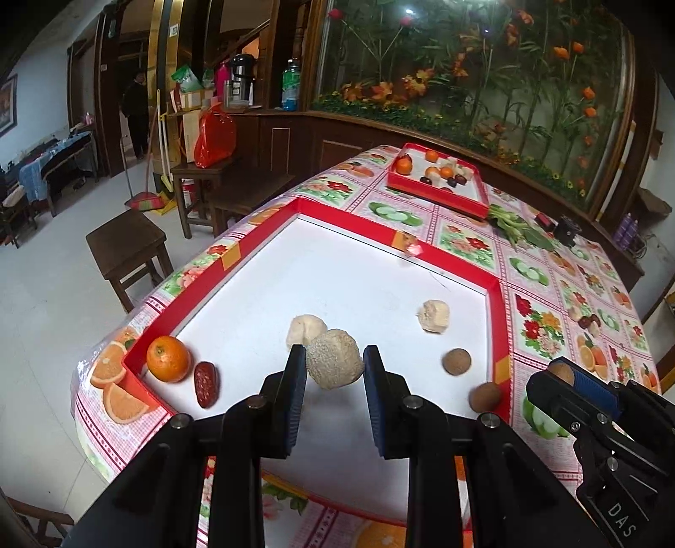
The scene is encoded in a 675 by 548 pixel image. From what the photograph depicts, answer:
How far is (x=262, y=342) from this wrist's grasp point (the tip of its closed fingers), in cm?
5.8

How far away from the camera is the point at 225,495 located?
40mm

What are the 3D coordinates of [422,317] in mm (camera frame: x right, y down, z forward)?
(69, 25, 194)

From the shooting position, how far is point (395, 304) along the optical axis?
20.8cm

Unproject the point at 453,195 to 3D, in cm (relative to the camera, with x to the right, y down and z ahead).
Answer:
(18.3, -13.8, 35.3)

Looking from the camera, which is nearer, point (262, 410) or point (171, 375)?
point (262, 410)

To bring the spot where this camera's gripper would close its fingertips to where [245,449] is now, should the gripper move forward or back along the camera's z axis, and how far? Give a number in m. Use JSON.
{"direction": "back", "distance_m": 0.075}

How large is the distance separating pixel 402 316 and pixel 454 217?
239 millimetres

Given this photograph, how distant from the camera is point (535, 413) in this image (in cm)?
14.6

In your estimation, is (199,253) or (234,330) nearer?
(234,330)

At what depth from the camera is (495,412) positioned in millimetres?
134

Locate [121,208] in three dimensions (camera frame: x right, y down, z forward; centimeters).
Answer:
(-165.6, -59.5, 145.2)

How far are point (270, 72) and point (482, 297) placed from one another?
52.22 inches

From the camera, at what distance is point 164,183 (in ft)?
4.737

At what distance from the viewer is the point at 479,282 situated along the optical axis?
0.233 m

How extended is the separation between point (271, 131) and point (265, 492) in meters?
1.307

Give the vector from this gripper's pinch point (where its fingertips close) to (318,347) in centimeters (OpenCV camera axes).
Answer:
(-0.7, -0.7, -1.6)

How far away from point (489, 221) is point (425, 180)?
5.19 inches

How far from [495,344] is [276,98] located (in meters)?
1.365

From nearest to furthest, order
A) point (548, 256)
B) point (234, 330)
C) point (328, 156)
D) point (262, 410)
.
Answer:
1. point (262, 410)
2. point (234, 330)
3. point (548, 256)
4. point (328, 156)

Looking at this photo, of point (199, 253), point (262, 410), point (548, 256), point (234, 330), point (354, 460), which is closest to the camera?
point (262, 410)

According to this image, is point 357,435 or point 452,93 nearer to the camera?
point 357,435

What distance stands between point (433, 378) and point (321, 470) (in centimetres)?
9.7

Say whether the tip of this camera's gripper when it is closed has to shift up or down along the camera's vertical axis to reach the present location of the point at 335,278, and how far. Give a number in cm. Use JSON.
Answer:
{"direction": "up", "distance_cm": 4.1}

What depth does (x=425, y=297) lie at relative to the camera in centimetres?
22.0

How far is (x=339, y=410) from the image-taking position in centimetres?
14.0

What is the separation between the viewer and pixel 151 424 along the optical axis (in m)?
0.110
